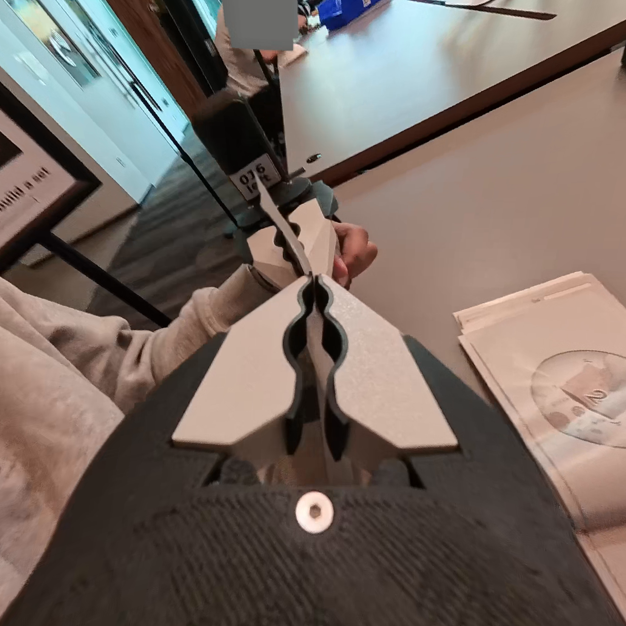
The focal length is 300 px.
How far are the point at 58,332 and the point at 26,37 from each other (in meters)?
4.607

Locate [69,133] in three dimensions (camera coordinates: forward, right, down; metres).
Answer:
(3.099, -2.516, -1.861)

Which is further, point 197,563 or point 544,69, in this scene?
point 544,69

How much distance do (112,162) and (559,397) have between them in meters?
4.539

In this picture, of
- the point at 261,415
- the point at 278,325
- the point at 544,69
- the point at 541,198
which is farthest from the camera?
the point at 544,69

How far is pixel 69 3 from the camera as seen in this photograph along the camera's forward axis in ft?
11.979

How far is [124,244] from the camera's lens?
3.182m

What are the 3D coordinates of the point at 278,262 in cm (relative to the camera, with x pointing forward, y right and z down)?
(18.8, -2.2, -3.2)

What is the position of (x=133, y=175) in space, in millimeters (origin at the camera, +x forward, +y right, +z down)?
(3763, -2254, -1725)

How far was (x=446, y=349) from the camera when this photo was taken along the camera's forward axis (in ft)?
1.033

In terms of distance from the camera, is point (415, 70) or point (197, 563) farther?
point (415, 70)

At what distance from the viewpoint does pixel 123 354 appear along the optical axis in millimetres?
376

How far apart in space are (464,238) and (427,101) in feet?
1.257

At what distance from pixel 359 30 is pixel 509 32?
0.841 meters

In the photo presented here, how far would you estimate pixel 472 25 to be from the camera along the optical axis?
723 millimetres

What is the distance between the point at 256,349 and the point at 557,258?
0.367 meters

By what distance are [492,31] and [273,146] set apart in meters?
1.878

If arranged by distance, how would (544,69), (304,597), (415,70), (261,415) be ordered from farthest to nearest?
(415,70) > (544,69) > (261,415) > (304,597)

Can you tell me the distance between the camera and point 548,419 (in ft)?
0.751

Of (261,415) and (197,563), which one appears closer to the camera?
(197,563)

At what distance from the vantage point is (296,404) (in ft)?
0.242

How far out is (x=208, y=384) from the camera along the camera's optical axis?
0.078m

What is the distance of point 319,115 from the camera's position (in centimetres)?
80.6
